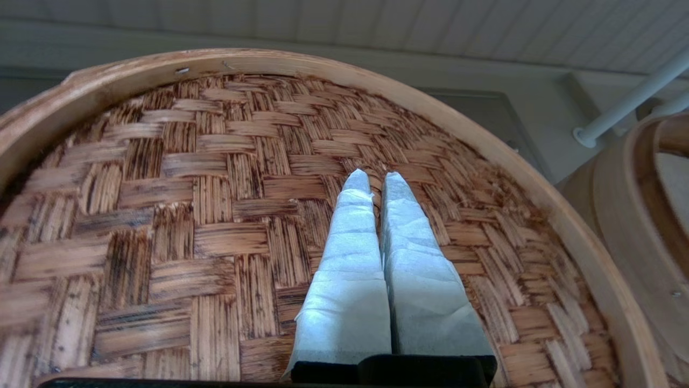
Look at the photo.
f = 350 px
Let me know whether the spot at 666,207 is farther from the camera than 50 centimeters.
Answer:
no
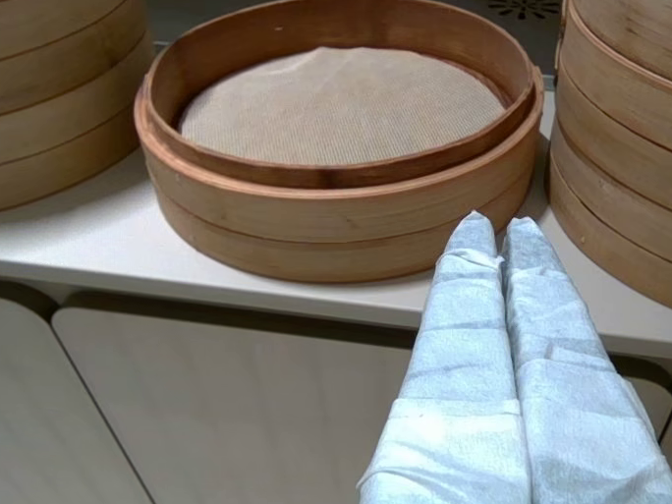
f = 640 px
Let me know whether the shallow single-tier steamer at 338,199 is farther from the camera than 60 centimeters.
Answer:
no
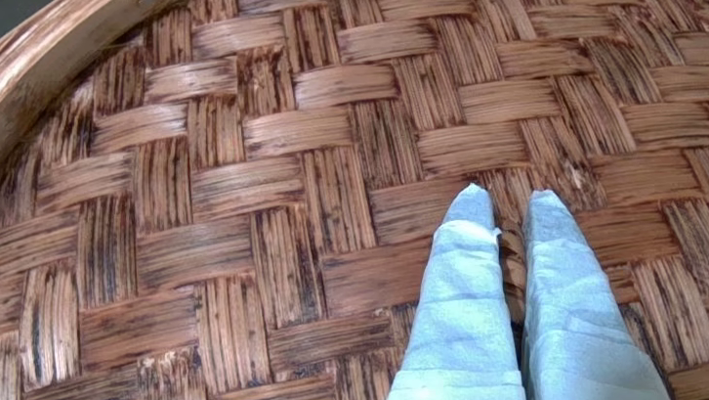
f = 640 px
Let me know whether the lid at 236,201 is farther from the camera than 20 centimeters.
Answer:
no
